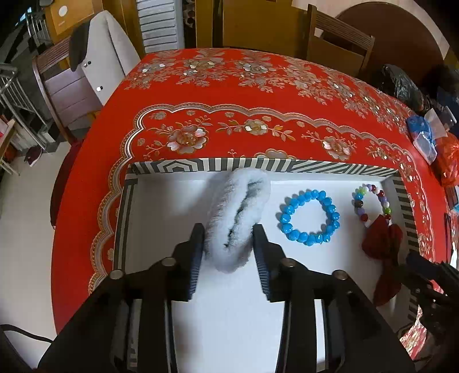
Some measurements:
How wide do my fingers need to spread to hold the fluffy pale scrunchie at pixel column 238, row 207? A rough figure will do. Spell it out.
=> Twenty-nine millimetres
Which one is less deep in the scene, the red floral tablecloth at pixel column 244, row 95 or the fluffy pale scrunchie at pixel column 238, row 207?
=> The fluffy pale scrunchie
